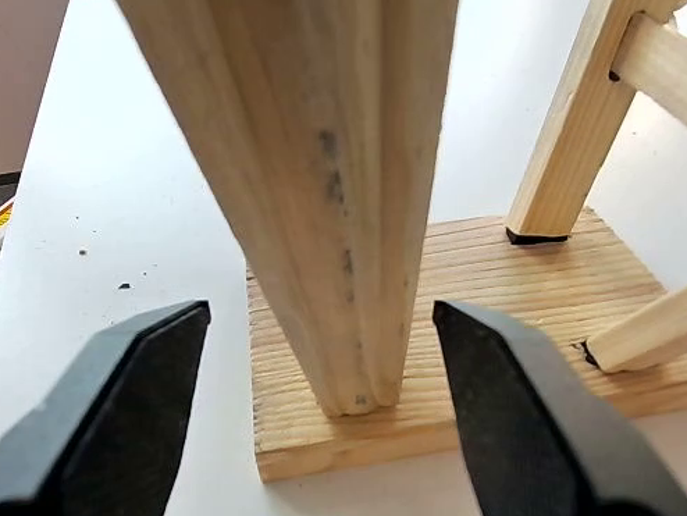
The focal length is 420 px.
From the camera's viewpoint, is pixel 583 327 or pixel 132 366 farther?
pixel 583 327

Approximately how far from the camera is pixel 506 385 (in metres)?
0.07

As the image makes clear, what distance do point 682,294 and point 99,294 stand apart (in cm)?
29.9

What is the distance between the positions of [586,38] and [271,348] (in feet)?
0.64

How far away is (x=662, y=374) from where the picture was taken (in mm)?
187

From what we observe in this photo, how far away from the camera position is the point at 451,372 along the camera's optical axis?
9.4cm

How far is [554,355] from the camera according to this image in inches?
2.72

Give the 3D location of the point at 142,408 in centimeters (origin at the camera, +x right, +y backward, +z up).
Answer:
(-3.3, -6.8, -2.5)

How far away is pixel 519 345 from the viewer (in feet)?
0.23

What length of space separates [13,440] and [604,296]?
0.809 feet

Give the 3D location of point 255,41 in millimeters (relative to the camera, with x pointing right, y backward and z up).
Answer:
(-13, -62, 31)

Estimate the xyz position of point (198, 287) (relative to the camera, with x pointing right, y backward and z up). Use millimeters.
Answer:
(-93, -269, -19)

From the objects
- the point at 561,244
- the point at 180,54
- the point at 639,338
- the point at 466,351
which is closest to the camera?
the point at 180,54

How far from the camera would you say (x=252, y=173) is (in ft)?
0.25

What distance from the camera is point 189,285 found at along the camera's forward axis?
0.27 m

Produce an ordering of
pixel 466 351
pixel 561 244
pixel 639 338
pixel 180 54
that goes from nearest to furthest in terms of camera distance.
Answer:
pixel 180 54 < pixel 466 351 < pixel 639 338 < pixel 561 244

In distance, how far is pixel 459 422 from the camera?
0.09 m

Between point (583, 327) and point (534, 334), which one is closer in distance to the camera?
point (534, 334)

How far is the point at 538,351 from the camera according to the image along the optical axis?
2.74 inches

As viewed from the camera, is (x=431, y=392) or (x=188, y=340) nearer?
(x=188, y=340)

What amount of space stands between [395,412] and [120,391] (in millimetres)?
138

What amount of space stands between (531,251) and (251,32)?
225 millimetres

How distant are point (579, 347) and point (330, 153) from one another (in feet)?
0.59
